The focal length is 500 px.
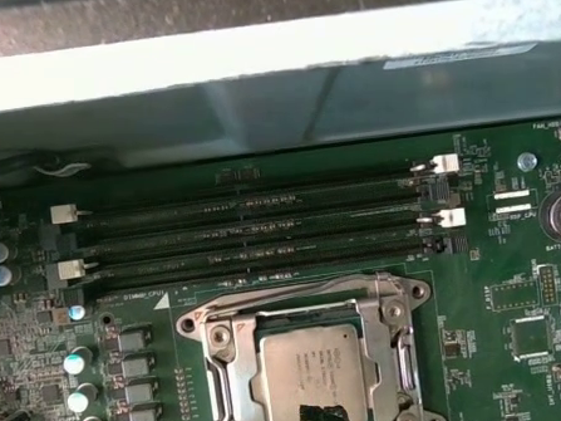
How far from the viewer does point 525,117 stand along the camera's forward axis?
0.648 feet

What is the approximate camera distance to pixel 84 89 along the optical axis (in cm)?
5.2

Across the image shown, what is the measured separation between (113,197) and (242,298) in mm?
65

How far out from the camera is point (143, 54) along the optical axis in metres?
0.051

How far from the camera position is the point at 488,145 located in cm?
20.2

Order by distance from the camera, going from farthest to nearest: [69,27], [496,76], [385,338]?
[385,338] → [496,76] → [69,27]

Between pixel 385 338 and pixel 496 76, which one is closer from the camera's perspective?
pixel 496 76

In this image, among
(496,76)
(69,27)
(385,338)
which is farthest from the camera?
(385,338)

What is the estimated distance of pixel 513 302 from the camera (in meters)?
0.201

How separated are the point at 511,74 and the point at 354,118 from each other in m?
0.049

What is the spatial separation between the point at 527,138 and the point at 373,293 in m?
0.091

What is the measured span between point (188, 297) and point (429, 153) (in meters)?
0.113

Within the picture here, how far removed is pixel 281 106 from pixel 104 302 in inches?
4.80

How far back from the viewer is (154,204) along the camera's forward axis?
0.650 ft

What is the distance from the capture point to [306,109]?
0.131m

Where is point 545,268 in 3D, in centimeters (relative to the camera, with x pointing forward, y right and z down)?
(20.2, 11.0, 2.4)

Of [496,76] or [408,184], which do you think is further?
[408,184]

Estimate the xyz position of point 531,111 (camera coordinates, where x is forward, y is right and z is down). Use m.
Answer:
(0.190, 0.098, -0.039)

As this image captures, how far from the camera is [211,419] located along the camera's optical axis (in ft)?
0.653

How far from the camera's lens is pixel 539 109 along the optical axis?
19.1 centimetres

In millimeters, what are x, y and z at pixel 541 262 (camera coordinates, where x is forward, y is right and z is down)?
(202, 109, 21)

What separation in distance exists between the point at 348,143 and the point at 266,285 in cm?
6.6

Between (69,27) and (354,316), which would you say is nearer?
(69,27)
